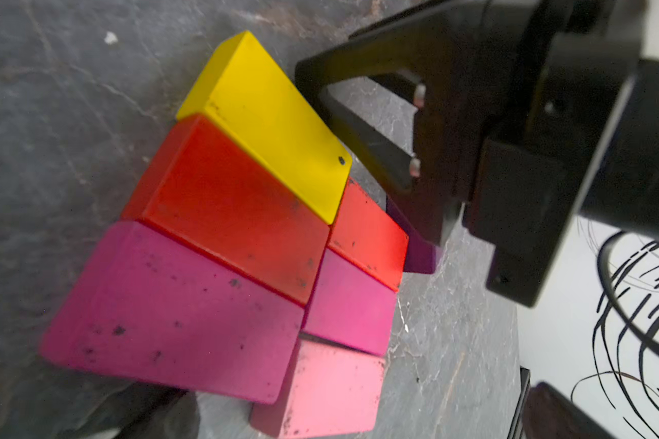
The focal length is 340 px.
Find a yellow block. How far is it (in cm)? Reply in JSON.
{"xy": [244, 93], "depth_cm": 9.9}
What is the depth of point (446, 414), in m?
0.261
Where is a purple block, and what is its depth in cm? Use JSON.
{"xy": [352, 303], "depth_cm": 13.9}
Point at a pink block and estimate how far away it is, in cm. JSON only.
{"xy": [162, 318], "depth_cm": 7.8}
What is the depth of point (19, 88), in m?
0.071
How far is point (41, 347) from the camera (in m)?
0.071
